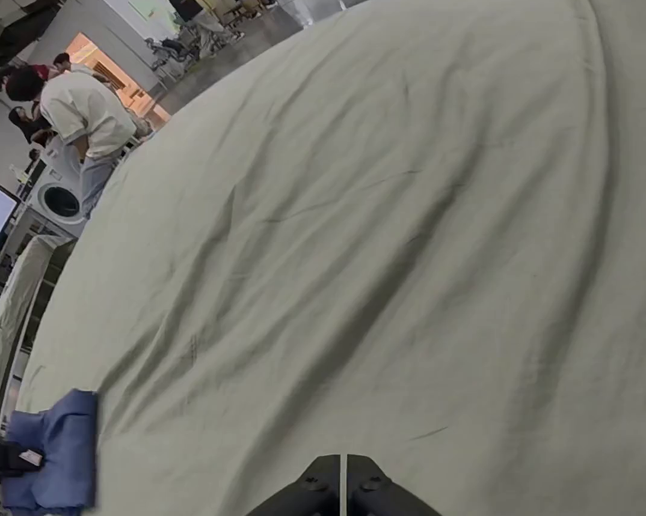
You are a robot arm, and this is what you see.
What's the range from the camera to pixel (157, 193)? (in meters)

0.615

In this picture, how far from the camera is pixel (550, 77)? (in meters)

0.259

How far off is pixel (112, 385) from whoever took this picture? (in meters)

0.343

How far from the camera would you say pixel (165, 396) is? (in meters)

0.276

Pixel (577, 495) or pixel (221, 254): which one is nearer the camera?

pixel (577, 495)

